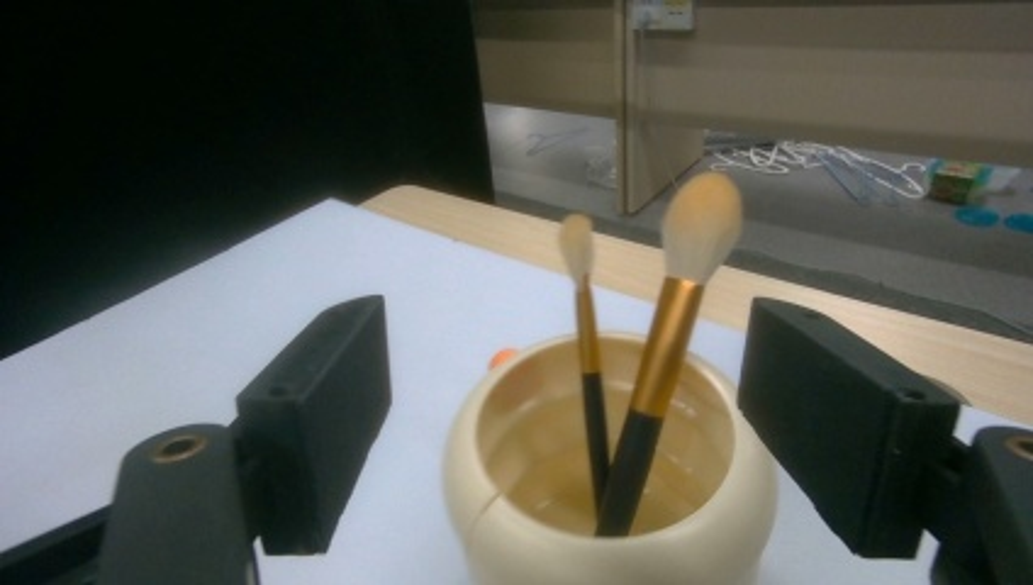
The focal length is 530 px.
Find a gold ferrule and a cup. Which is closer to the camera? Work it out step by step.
Gold ferrule: at (666, 349), depth ≈ 16.9 cm
Cup: at (517, 476), depth ≈ 20.5 cm
Comparison: 16.9 < 20.5
Closer: gold ferrule
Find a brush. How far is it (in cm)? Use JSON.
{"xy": [705, 213], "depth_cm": 16.4}
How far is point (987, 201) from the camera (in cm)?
163.8
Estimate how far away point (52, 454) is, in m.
0.317
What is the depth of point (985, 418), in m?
0.265
